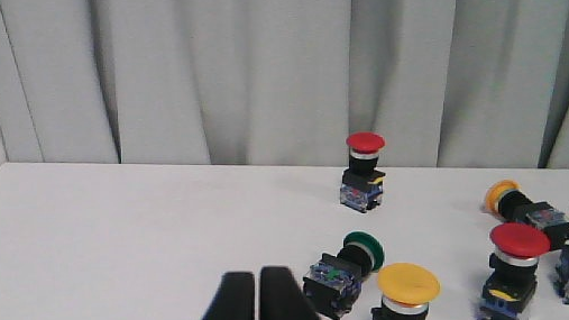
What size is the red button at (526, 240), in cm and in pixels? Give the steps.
Physical size ≈ 3.9 cm
Edges: (492, 240), (549, 240)
Size in pixels = 549 - 492 = 57 px
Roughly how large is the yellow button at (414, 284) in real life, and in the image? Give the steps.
Physical size ≈ 3.6 cm
Edges: (378, 284), (439, 284)
Size in pixels = 439 - 378 = 61 px
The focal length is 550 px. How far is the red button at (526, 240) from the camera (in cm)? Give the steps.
Depth = focal length × physical size / size in pixels = 550 × 3.9 / 57 = 37.6 cm
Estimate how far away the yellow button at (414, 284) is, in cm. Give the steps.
Depth = focal length × physical size / size in pixels = 550 × 3.6 / 61 = 32.5 cm
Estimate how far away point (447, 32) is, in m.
0.592
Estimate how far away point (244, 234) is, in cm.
54.2
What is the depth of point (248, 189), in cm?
62.5
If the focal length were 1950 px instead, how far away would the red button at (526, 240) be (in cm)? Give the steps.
Depth = focal length × physical size / size in pixels = 1950 × 3.9 / 57 = 133.4 cm
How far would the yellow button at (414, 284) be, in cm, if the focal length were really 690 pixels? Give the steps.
Depth = focal length × physical size / size in pixels = 690 × 3.6 / 61 = 40.7 cm
